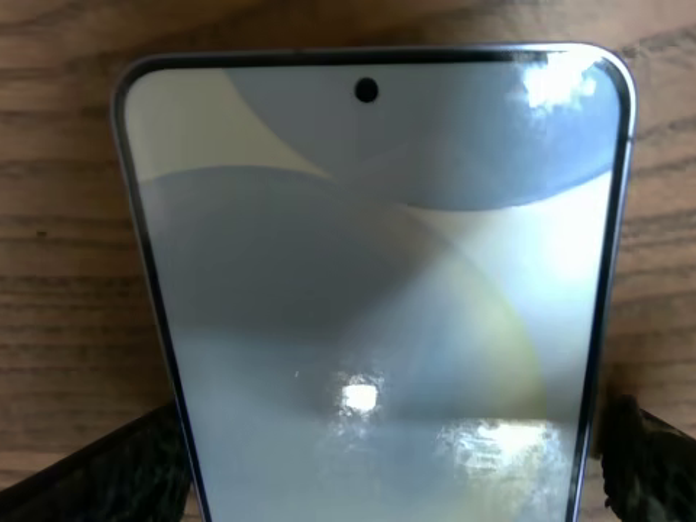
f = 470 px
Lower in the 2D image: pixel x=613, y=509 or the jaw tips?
Pixel x=613, y=509.
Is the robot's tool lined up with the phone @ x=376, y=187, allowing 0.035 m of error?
No.
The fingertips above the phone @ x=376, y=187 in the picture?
No.
